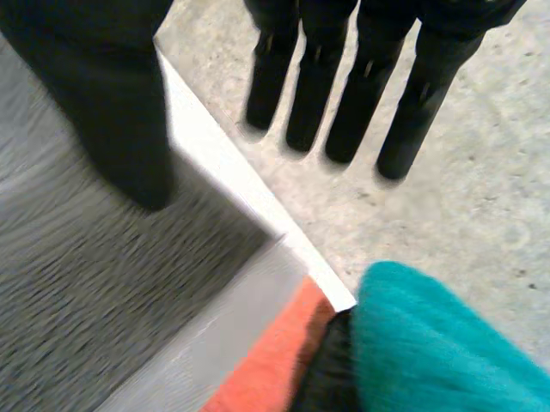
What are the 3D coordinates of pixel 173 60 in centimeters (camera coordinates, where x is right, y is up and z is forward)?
(-15.0, 21.7, 51.2)

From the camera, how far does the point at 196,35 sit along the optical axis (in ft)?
1.63

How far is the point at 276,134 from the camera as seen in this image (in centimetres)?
49.9

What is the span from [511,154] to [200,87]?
1.436ft

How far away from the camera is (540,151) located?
422mm

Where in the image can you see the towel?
[430,343]

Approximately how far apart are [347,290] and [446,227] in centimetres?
17.1

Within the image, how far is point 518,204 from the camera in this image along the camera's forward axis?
441 millimetres

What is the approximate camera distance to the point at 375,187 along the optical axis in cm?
48.0

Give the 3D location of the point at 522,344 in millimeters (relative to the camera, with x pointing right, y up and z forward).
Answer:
(355, -201, 476)

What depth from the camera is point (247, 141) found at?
0.51 metres

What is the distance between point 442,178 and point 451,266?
0.13m

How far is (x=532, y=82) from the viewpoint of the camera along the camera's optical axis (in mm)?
409

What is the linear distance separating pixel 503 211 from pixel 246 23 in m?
0.43

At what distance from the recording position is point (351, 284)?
20.58 inches
